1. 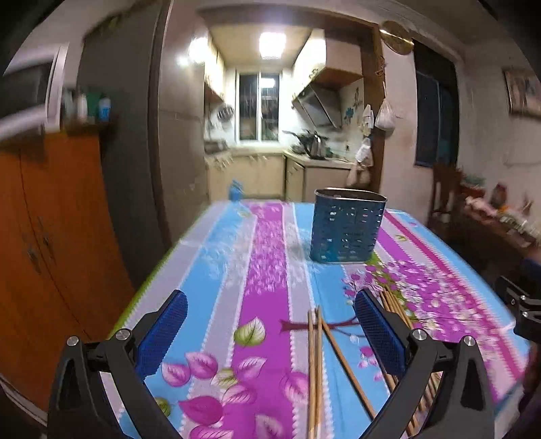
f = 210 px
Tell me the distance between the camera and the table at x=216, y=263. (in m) 0.42 meters
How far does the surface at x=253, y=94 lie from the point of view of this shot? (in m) 3.07 meters
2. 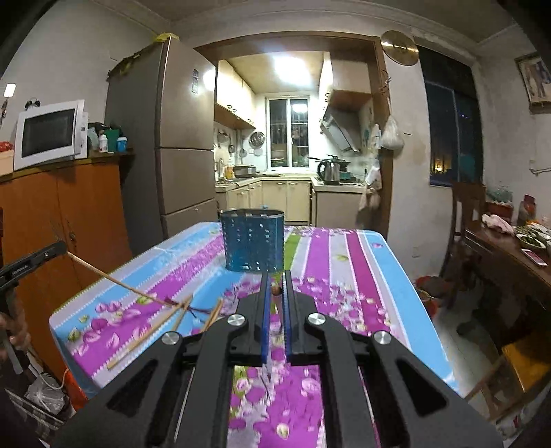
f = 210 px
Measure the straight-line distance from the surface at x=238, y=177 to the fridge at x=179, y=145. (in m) 2.15 meters
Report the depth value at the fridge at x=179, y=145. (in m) 1.03 meters
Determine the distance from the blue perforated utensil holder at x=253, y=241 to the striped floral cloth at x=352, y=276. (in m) 0.24 meters
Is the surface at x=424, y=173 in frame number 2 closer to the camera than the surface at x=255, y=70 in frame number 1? yes
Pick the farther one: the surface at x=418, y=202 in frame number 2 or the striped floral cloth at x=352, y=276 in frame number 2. the surface at x=418, y=202 in frame number 2
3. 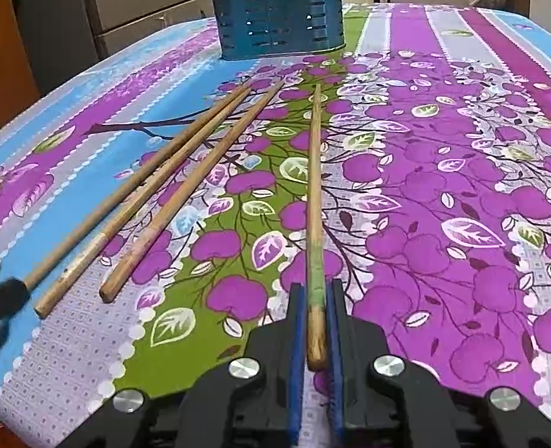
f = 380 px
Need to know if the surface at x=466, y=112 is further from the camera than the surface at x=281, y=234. yes
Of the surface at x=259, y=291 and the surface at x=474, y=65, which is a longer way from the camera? the surface at x=474, y=65
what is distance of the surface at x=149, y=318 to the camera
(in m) 0.14 meters
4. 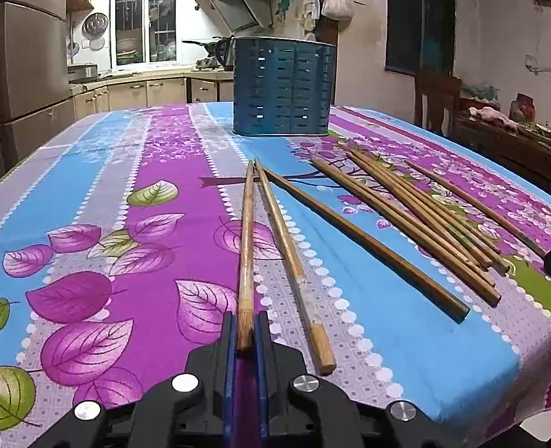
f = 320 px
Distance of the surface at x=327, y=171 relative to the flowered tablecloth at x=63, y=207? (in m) 0.25 meters
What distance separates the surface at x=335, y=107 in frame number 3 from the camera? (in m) 0.26 meters
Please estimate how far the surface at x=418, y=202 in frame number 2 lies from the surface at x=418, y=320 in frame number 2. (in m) 1.46 meters
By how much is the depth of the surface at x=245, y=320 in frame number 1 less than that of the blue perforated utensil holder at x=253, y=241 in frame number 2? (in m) 0.19 meters
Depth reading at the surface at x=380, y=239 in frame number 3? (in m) 0.15 meters
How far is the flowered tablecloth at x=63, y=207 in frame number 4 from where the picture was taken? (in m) 0.22 meters
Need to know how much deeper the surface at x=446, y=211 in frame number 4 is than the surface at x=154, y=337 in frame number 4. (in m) 0.13 meters
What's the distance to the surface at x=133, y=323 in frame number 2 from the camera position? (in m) 0.30 meters
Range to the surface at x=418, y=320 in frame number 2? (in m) 0.29 meters
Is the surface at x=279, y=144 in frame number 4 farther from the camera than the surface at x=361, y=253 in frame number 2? no
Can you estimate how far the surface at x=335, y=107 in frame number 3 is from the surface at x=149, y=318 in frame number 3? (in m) 0.20 meters
